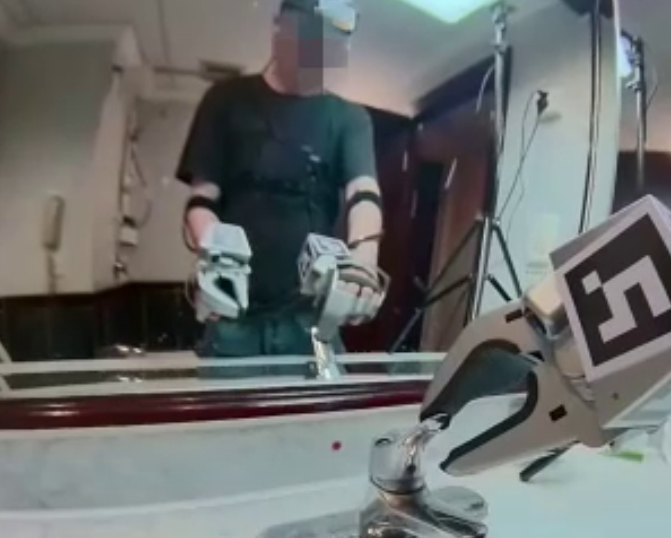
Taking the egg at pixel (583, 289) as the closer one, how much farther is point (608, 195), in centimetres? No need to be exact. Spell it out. not found
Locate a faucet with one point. (403, 500)
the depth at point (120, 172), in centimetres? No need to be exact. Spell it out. one hundred seventy-eight centimetres
